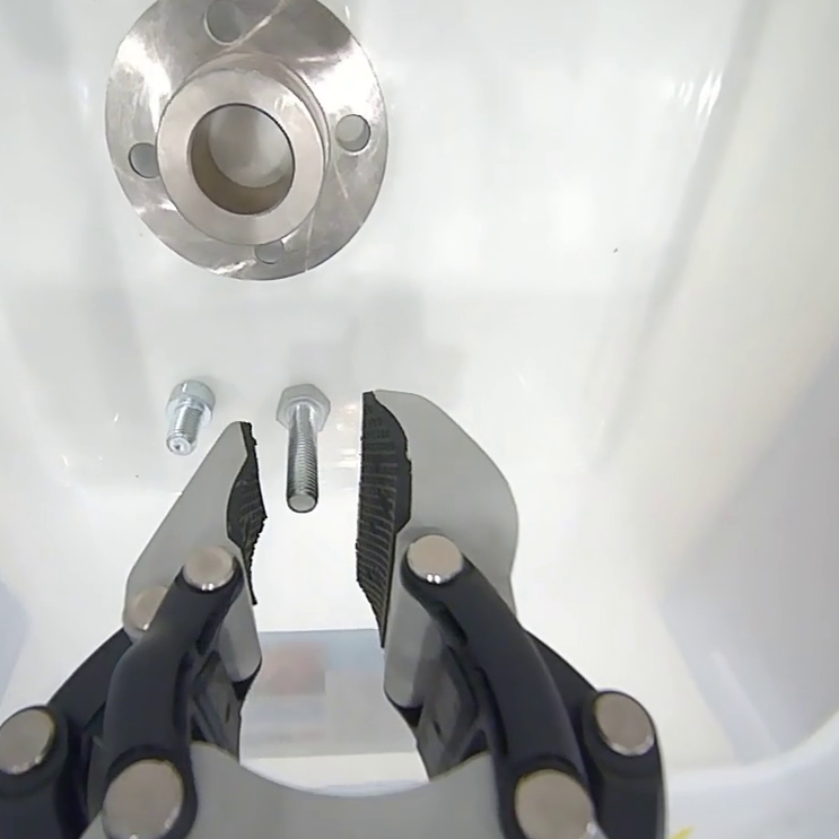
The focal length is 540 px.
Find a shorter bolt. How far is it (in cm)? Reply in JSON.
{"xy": [188, 411], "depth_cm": 14.6}
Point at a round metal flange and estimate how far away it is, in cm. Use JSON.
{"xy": [244, 158], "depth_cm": 9.9}
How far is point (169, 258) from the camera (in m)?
0.13
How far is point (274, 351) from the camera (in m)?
0.14
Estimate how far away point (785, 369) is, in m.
0.16
